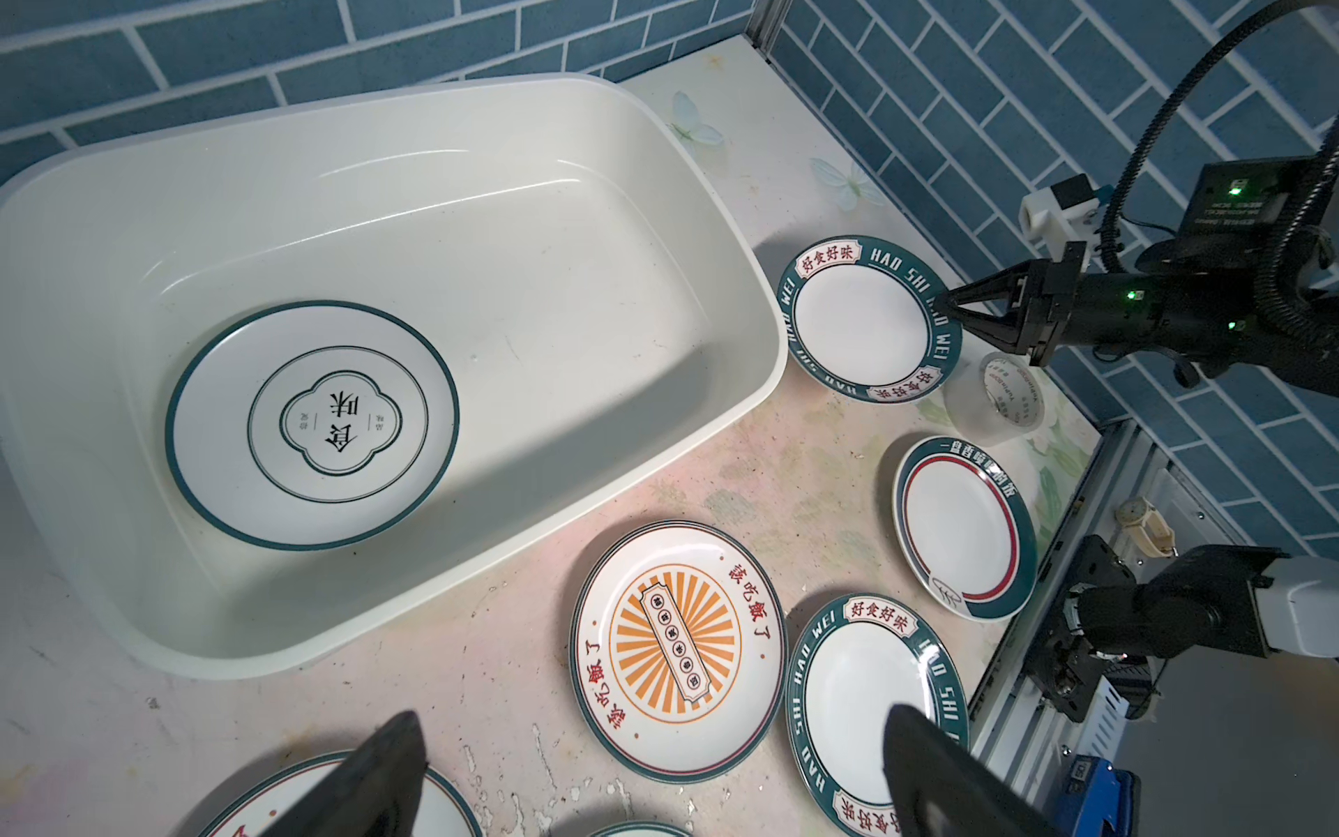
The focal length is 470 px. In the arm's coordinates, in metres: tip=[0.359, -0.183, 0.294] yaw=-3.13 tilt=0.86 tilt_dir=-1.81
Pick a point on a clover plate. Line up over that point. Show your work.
Clover plate: pixel (311, 424)
Spot straight below the gripper: (542, 670)
Gap right in the image ≈ -0.177 m
Gap up in the image ≈ 0.158 m
Image right, in the arm's axes = (cos(yaw), sin(yaw)) = (cos(-3.13), sin(-3.13)) = (-1.000, -0.012)
Image up, in the arm's axes = (-sin(yaw), cos(yaw)) = (0.012, -1.000)
Move = gap right × image right + gap up × image up = -0.177 × (-1.000, -0.012) + 0.158 × (0.012, -1.000) = (0.179, -0.156) m
Goal = tip + move = (0.359, -0.183) + (0.179, -0.156) = (0.538, -0.339) m
Length of the move = √(0.179² + (-0.156)²) = 0.237 m
Already lined up (within 0.02 m)? 0.237 ≥ 0.02, so no
